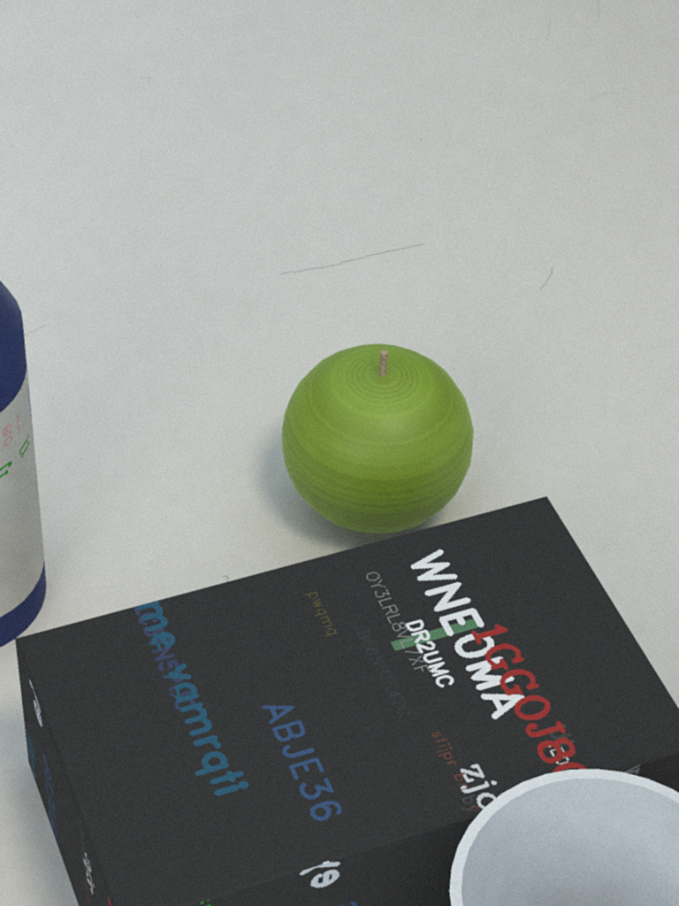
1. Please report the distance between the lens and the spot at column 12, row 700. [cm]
66.7
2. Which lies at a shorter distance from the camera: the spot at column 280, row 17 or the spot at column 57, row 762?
spot at column 57, row 762
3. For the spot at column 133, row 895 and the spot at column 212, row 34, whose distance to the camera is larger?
spot at column 212, row 34
